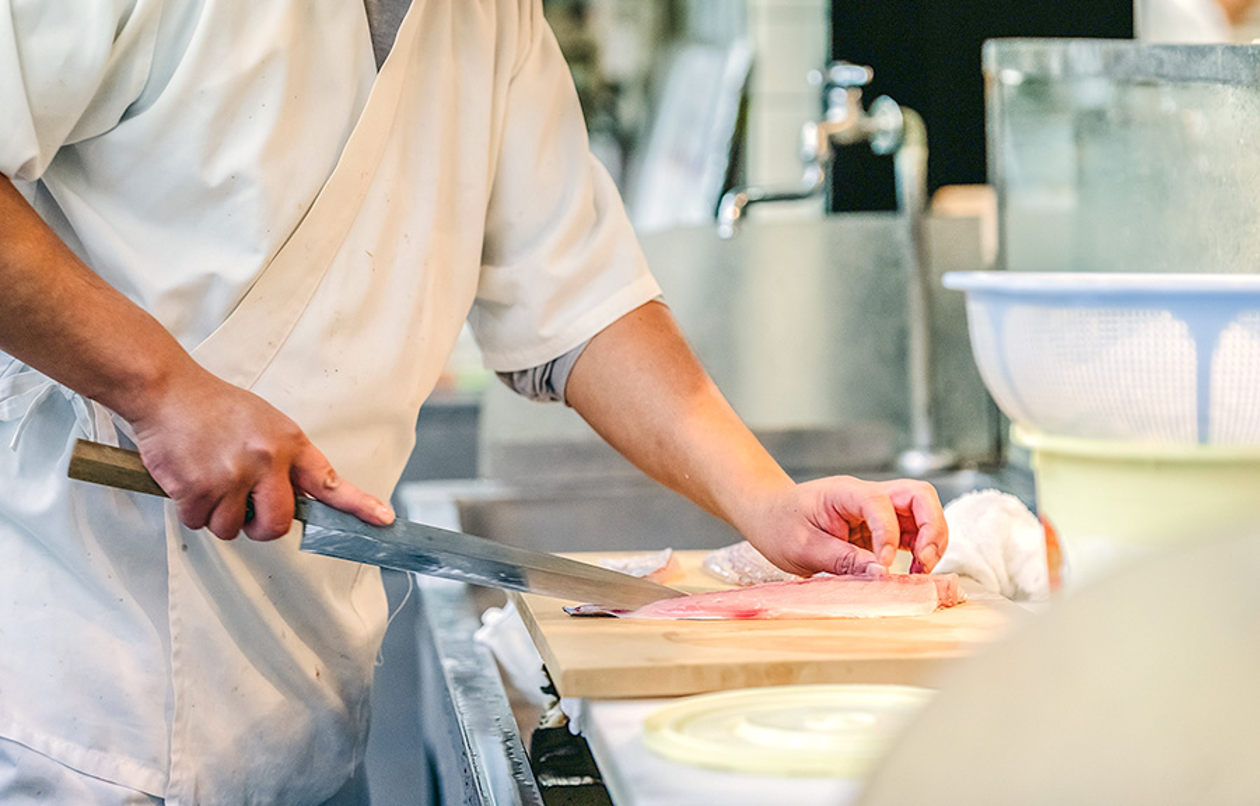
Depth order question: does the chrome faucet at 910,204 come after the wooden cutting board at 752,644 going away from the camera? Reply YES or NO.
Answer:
YES
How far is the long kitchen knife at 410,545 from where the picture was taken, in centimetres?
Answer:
approximately 124.9 cm
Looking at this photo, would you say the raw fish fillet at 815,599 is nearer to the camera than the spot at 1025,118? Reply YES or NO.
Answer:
YES
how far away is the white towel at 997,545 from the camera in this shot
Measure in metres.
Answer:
approximately 1.426 m
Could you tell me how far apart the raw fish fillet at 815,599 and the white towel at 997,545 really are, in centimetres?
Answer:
approximately 21.5 cm
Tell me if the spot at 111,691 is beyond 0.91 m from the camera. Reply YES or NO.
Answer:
YES
